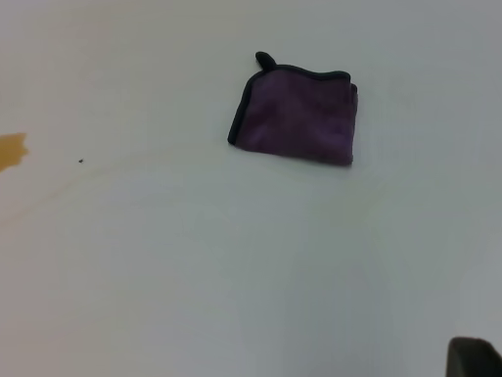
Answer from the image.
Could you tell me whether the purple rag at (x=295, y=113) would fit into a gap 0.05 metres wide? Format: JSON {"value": false}
